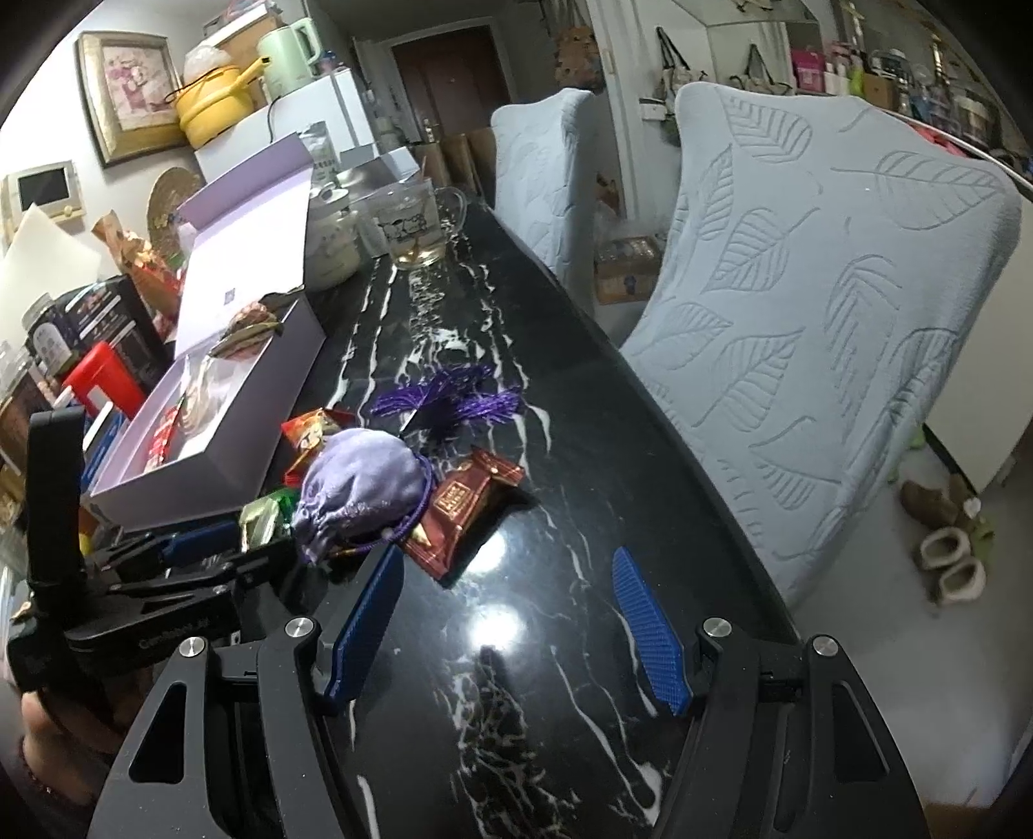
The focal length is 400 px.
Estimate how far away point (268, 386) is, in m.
0.275
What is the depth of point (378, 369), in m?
0.313
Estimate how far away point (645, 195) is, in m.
1.639
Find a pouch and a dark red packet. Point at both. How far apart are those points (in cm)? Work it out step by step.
Pouch: pixel (362, 485), depth ≈ 18.1 cm
Dark red packet: pixel (462, 510), depth ≈ 18.3 cm
Gap across the image ≈ 5.0 cm
Depth gap = 18.3 - 18.1 = 0.2 cm
Distance = sqrt(gap across the image^2 + depth gap^2) = sqrt(5.0^2 + 0.2^2) = 5.0 cm
